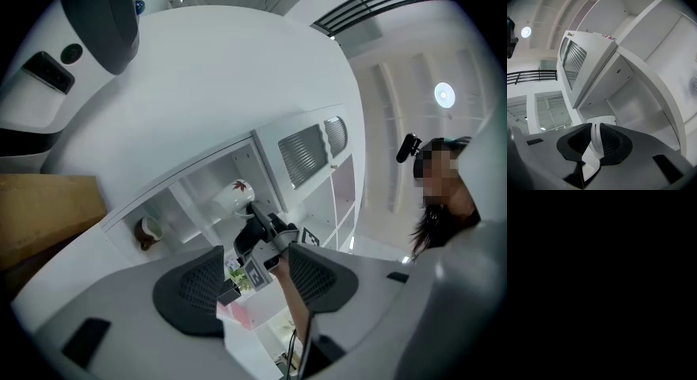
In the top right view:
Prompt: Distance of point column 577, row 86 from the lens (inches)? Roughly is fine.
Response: 7 inches

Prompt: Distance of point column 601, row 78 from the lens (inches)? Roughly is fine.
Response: 6 inches

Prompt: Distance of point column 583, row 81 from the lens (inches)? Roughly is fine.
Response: 6 inches

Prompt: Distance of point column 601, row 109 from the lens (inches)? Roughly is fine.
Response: 13 inches

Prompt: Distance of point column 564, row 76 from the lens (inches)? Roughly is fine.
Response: 11 inches

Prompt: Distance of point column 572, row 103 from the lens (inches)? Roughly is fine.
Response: 9 inches

